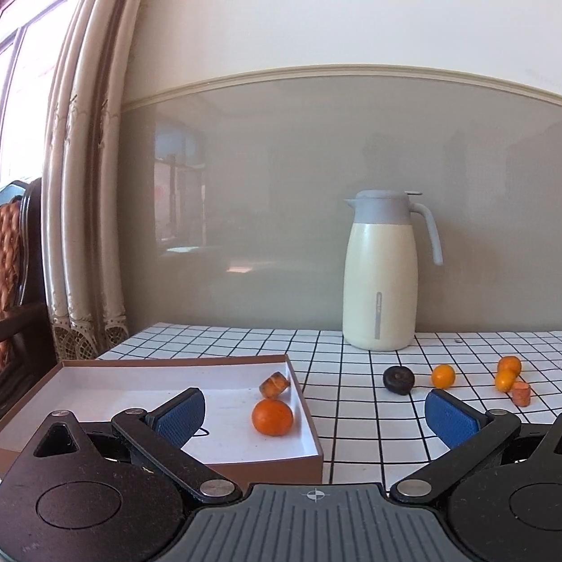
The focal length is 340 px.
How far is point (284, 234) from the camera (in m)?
0.674
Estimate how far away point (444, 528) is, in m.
0.048
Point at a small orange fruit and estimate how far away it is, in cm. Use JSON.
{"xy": [512, 364], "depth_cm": 42.7}
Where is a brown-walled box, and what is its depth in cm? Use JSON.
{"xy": [95, 390], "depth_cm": 38.7}
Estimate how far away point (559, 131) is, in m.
0.543
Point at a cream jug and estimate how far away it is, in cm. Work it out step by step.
Location: (379, 270)
Opposite edges: (390, 350), (395, 191)
Size in the image = sqrt((395 - 390)^2 + (350 - 191)^2) = 159 px
Real size ≈ 26.7 cm
Distance = focal length * real size / size in the image = 340 * 26.7 / 159 = 57.1 cm
